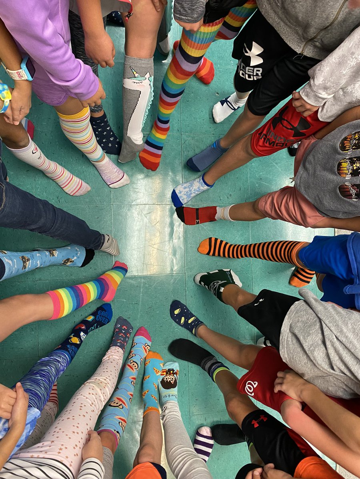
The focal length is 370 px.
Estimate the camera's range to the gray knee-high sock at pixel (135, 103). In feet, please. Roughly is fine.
From the viewpoint of this photo, the gray knee-high sock at pixel (135, 103) is 4 feet away.
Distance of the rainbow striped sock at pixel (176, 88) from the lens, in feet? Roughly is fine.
From the lens, the rainbow striped sock at pixel (176, 88) is about 4 feet away.
